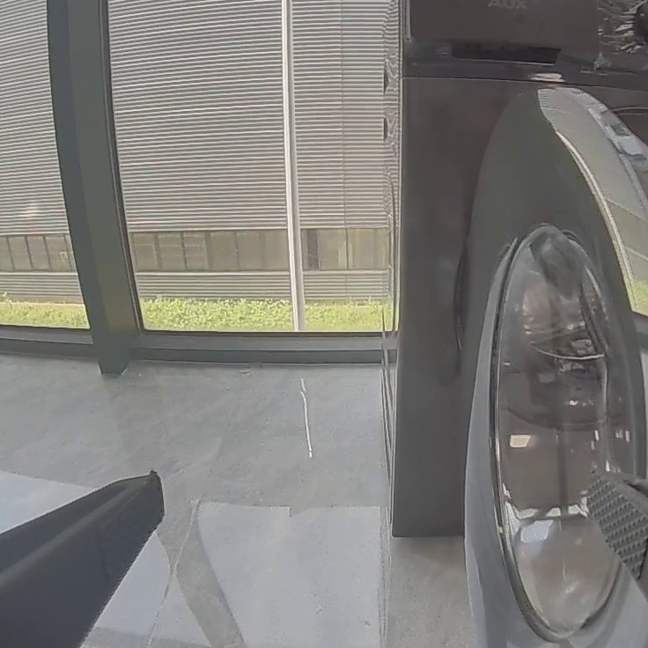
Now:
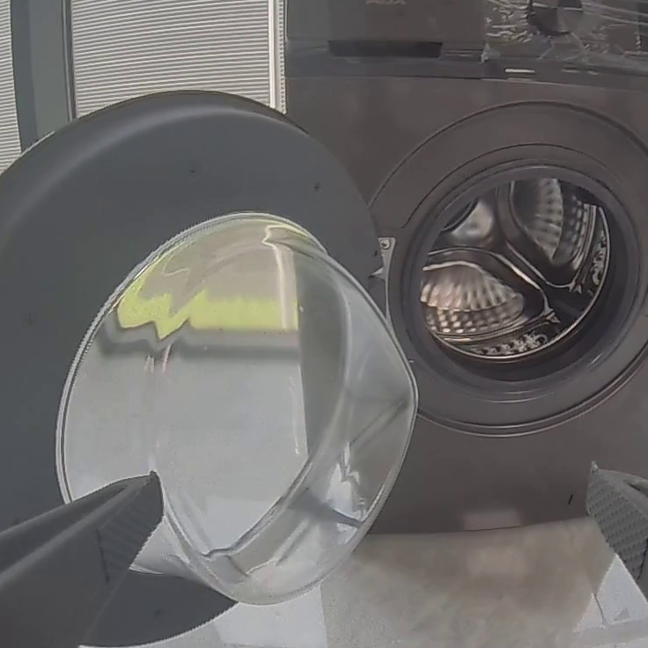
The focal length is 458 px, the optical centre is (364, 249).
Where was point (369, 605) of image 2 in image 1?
[458, 607]
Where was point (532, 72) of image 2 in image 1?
[636, 81]
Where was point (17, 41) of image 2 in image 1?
[54, 36]
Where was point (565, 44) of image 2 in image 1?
out of view
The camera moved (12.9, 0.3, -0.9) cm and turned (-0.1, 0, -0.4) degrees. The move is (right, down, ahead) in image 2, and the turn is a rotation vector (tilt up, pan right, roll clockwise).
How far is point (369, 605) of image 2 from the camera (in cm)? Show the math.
Same point in image 1: (458, 607)
Lens distortion: too large to triangulate
Depth ≈ 57.9 cm
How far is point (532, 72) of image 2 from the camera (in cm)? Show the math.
Same point in image 1: (636, 81)
Lens distortion: too large to triangulate
Depth ≈ 46.7 cm
